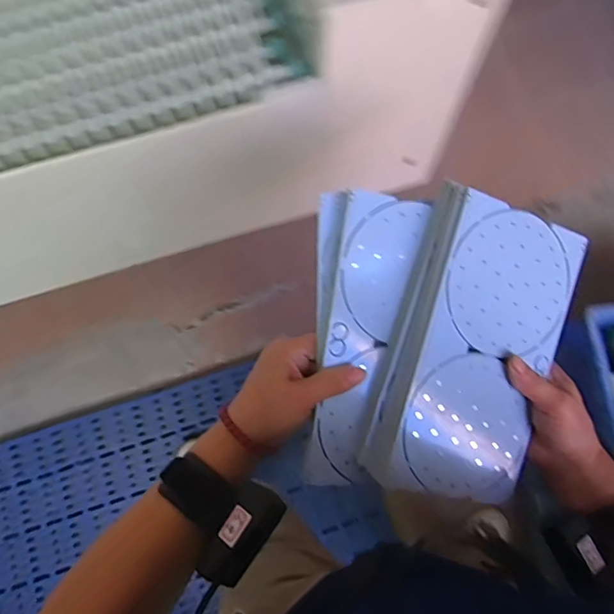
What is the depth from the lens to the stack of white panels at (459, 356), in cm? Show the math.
Opposite edges: (516, 208), (432, 491)
True size across the line of sight ≈ 25.0 cm
Size in pixels = sqrt((516 - 432)^2 + (491 - 208)^2) = 295 px
Focal length ≈ 500 px
Depth = focal length * true size / size in pixels = 500 * 25.0 / 295 = 42.4 cm
